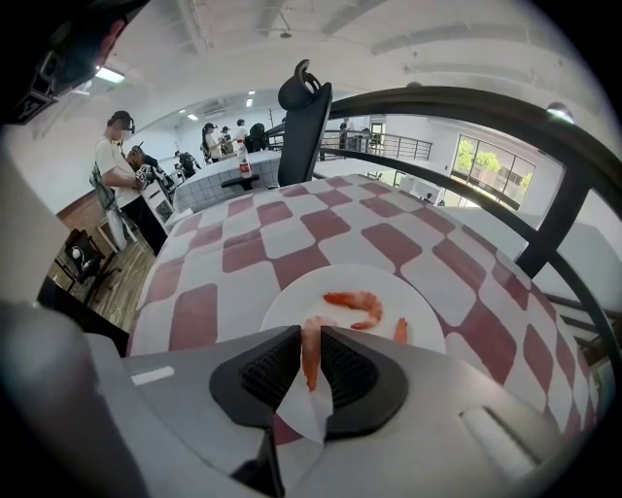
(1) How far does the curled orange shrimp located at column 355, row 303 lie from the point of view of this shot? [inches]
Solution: 5.1 in
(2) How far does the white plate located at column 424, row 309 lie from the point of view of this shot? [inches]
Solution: 4.2 in
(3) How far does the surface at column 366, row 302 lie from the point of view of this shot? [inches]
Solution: 5.0 in
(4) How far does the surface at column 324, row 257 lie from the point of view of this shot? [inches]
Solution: 7.2 in
